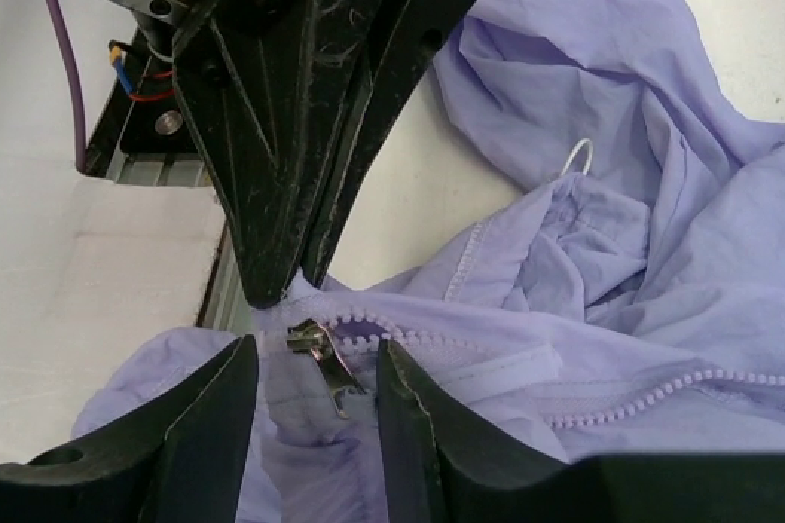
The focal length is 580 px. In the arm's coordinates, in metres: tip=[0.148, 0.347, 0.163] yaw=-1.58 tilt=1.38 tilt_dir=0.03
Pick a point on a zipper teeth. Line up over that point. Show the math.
Zipper teeth: at (735, 376)
Going straight down, the gripper lands at: (317, 355)
Offset right in the picture ~ 0.129 m
Offset up in the picture ~ 0.011 m (measured parallel to the ground, though from here the point appears below the landing spot)
Picture right, in the arm's axes = (cos(yaw), sin(yaw)) = (cos(-1.58), sin(-1.58)) = (-0.009, -1.000)
Picture up, in the arm's axes = (-sin(yaw), cos(yaw)) = (1.000, -0.009)
Move = offset right * picture right + offset up * picture up = 0.129 * (-0.009, -1.000) + 0.011 * (1.000, -0.009) = (0.010, -0.129) m
New position = tip + move = (0.148, 0.347) + (0.010, -0.129) = (0.158, 0.218) m
Length of the move = sqrt(0.010**2 + (-0.129)**2) = 0.129 m
Lined up already (within 0.02 m)? 0.129 >= 0.02, so no
